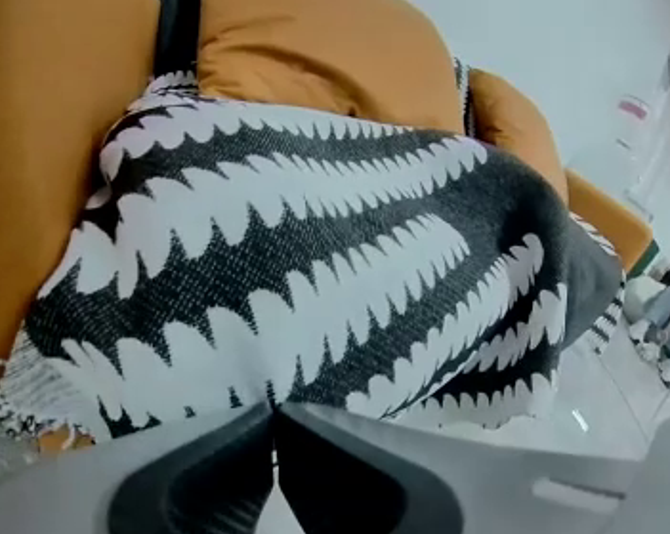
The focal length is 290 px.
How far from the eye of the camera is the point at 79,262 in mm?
89

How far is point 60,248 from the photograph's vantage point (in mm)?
88

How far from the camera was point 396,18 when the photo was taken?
17.91 inches

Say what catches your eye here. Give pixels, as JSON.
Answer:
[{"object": "blanket", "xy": [314, 281]}]

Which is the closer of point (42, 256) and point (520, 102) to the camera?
point (42, 256)

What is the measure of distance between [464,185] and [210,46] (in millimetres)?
363

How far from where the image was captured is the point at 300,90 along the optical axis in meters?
0.354

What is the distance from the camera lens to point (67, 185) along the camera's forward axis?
9.7cm

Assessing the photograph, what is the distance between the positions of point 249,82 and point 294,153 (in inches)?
9.05

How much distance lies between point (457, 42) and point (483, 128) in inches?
11.61

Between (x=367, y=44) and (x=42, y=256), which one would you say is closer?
(x=42, y=256)

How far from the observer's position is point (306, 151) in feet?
0.591

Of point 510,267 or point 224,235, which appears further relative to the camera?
point 510,267

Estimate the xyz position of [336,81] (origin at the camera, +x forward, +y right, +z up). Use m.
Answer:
(0.373, 0.012, 0.266)

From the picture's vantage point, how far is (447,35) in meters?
0.745

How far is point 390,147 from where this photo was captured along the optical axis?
255 mm

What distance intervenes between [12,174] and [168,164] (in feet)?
0.239

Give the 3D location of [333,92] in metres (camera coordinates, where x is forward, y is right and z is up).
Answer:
(0.385, 0.005, 0.254)
